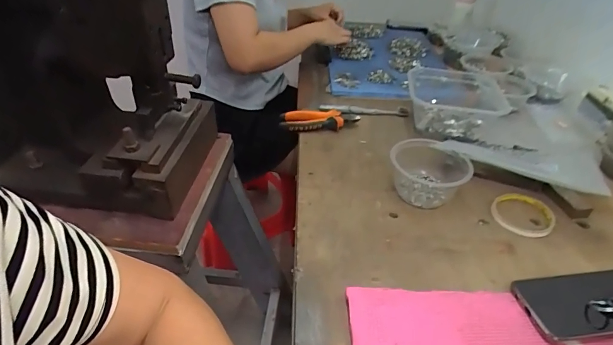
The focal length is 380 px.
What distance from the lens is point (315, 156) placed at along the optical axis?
65.4 cm

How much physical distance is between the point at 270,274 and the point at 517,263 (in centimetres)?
64.5

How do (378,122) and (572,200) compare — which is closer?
(572,200)

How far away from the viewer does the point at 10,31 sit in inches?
18.21

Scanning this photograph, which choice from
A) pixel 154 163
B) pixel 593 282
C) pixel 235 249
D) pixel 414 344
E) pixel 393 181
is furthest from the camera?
pixel 235 249

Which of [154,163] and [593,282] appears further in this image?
[154,163]

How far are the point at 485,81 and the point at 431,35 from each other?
410 mm

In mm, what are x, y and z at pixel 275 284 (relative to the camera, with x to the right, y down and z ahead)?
(-85, 304, 1026)

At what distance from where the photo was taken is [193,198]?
24.26 inches

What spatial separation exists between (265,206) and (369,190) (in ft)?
3.180

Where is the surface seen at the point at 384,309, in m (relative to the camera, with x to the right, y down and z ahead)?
(0.084, 0.148, 0.408)

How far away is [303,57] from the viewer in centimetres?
93.4

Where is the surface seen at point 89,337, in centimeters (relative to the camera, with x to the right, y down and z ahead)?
(-15.4, 11.7, 26.8)

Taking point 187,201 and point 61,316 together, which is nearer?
point 61,316

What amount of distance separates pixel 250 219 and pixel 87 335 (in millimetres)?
619

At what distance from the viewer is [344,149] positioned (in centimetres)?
66.5

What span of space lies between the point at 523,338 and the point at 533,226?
19.6 centimetres

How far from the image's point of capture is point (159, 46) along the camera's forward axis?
0.521 meters

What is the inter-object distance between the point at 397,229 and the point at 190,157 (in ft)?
1.204

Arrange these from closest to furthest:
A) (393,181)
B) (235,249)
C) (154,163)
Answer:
(154,163) → (393,181) → (235,249)

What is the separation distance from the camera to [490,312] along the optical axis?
415 mm

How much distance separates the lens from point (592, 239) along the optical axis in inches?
20.60

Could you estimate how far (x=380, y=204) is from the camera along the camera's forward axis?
557 millimetres
